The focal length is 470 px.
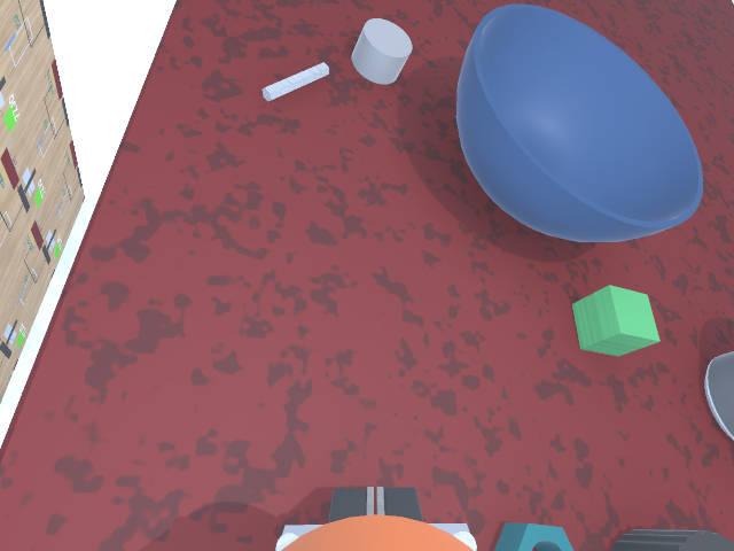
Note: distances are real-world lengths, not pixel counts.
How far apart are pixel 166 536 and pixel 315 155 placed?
6.26 inches

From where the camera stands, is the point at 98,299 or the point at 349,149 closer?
the point at 98,299

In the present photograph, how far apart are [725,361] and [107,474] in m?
0.28

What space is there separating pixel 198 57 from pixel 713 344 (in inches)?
12.34

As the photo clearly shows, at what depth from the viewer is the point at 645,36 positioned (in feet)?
1.39

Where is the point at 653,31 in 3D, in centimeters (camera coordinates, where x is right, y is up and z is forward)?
(26.4, 22.4, 43.6)

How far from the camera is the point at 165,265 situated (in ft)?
0.56

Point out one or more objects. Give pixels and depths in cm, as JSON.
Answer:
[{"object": "cap", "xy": [381, 51], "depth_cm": 24.2}, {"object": "bowl", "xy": [571, 130], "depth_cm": 28.4}, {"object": "cube", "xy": [615, 321], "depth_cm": 21.4}]

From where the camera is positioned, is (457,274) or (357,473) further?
(457,274)

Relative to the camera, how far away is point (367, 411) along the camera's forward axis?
17.6 centimetres

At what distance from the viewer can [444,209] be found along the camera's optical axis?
0.776 feet

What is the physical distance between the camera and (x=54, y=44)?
1.29m

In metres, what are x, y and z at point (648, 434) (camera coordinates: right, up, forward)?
(0.132, -0.075, 0.223)

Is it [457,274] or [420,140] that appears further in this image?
[420,140]

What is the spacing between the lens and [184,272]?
0.567ft

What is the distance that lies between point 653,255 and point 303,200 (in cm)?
21.6

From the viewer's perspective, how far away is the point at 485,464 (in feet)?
0.61

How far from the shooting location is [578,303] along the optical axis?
0.779 ft
